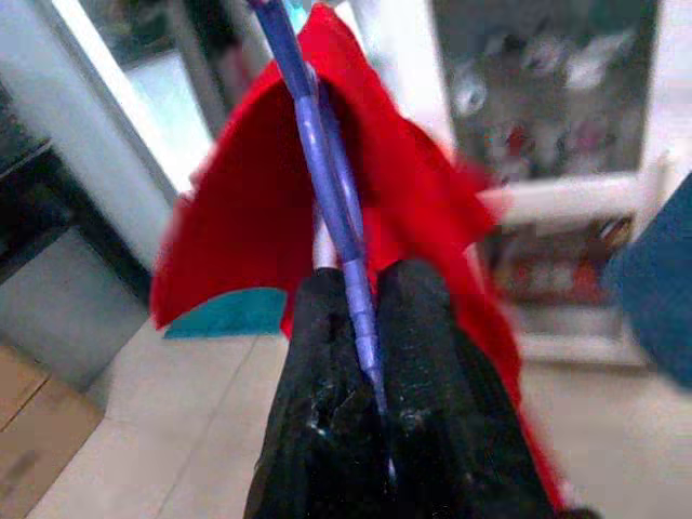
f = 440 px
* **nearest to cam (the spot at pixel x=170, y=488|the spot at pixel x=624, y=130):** the spot at pixel x=624, y=130
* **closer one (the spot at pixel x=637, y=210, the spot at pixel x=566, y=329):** the spot at pixel x=637, y=210
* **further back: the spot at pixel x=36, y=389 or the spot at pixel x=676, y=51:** the spot at pixel x=36, y=389
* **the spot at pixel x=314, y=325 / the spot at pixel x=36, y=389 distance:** 50 inches
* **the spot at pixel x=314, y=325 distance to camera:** 3 inches
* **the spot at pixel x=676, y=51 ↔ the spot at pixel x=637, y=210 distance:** 9 inches
